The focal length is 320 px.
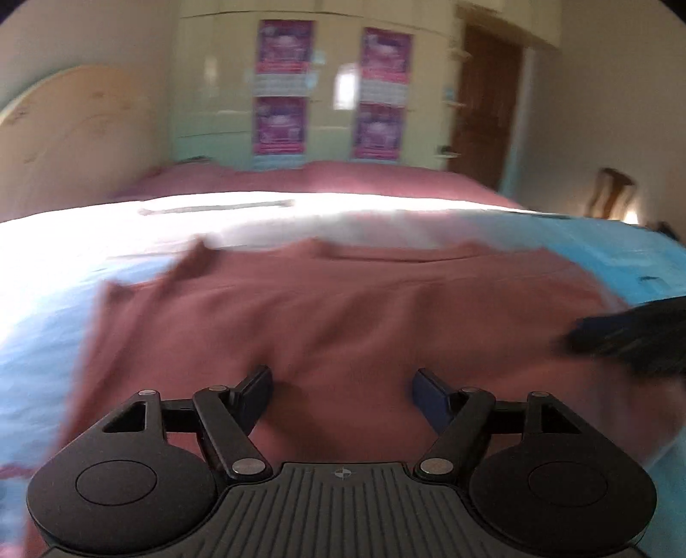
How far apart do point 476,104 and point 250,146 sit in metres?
2.19

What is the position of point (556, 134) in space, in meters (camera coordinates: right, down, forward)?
(2.111, -1.654, 2.349)

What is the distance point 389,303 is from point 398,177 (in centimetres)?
150.4

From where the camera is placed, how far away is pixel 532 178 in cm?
281.6

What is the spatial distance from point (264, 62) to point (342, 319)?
2.37 metres

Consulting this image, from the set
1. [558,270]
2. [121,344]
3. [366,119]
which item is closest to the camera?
[121,344]

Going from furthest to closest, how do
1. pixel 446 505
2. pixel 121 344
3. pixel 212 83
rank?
pixel 212 83 → pixel 121 344 → pixel 446 505

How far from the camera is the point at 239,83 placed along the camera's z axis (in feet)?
5.91

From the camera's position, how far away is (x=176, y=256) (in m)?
0.27

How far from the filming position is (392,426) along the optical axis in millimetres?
139

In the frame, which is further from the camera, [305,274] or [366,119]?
[366,119]

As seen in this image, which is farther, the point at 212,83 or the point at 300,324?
the point at 212,83

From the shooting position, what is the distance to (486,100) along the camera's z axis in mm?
2531

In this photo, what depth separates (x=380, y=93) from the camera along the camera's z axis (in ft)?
6.96

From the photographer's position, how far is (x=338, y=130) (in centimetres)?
222.3

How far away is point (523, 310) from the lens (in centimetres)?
21.3

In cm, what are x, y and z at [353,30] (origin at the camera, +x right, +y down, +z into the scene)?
(7.8, -198.1, 173.3)

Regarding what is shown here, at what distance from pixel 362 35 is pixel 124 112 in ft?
5.73

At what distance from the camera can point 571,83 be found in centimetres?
195.0

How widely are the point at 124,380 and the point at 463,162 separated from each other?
3.38 m

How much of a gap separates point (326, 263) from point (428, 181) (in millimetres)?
1464

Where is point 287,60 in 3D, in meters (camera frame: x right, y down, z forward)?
(-0.389, -1.712, 1.792)

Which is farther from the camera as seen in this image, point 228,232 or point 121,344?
point 228,232
